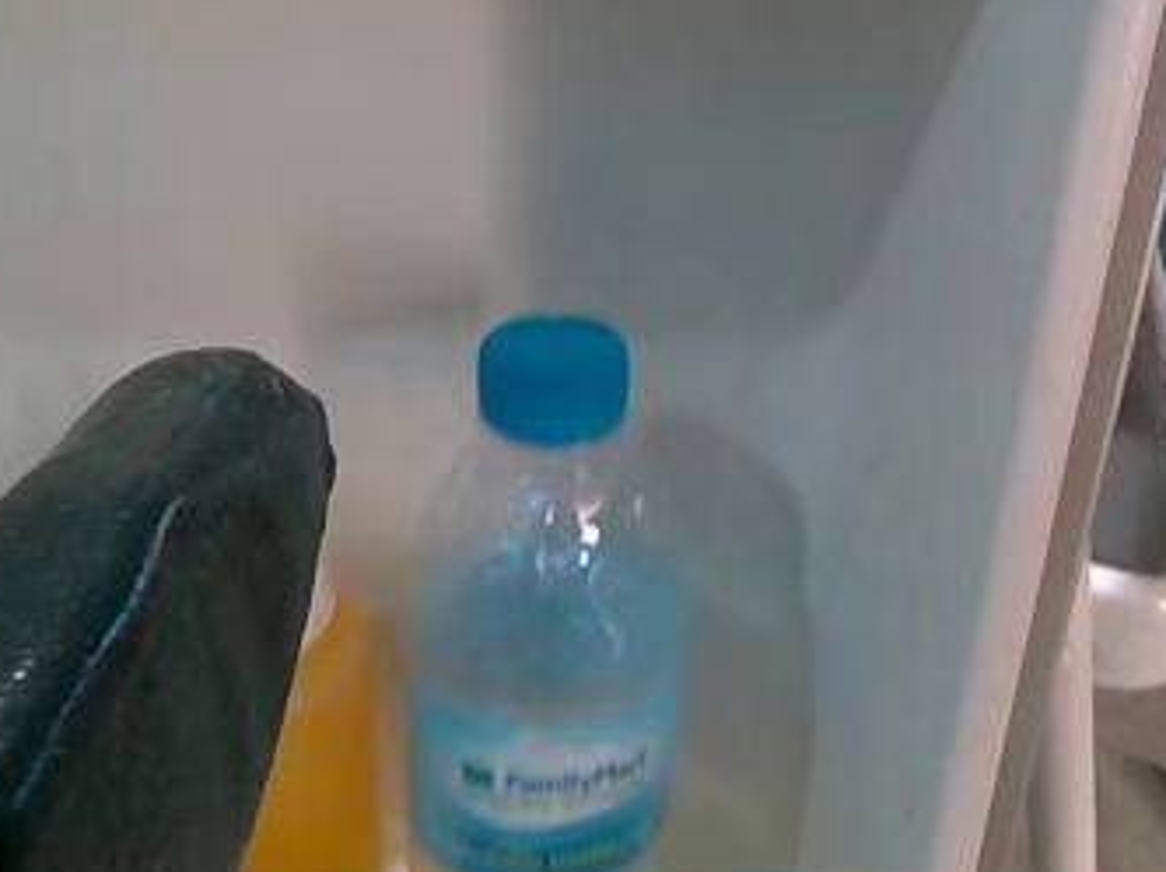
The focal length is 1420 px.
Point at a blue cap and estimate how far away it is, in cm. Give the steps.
Pixel: (547, 369)
Endpoints: (477, 381), (628, 381)
Span in pixels = 628 − 477 = 151 px
Real span ≈ 2.8 cm
Distance = focal length × real span / span in pixels = 1420 × 2.8 / 151 = 26.3 cm
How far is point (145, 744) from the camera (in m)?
0.07
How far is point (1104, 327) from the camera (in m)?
0.23
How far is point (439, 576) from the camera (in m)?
0.29
